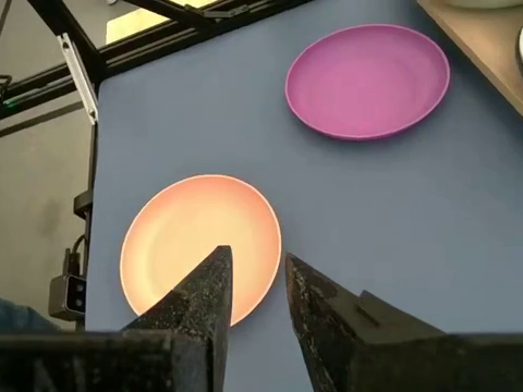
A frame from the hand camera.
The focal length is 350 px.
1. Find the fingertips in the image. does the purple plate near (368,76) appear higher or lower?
higher
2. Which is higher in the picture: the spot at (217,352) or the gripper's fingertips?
the gripper's fingertips
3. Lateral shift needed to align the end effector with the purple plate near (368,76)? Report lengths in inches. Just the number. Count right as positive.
7.3
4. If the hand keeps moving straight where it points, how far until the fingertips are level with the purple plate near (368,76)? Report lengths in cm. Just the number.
39.7
